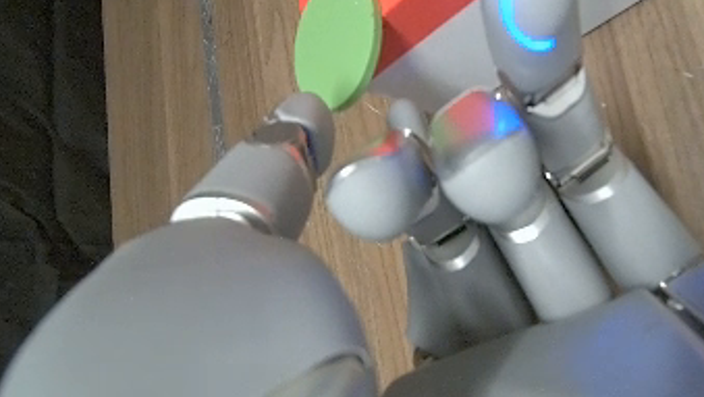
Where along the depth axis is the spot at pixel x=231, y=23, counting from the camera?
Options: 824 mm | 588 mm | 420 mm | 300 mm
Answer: 420 mm
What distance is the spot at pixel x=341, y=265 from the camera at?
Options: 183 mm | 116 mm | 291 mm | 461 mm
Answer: 291 mm
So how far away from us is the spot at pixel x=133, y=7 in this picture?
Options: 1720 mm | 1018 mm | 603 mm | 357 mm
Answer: 603 mm
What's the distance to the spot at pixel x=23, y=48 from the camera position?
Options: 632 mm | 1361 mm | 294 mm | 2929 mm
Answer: 632 mm
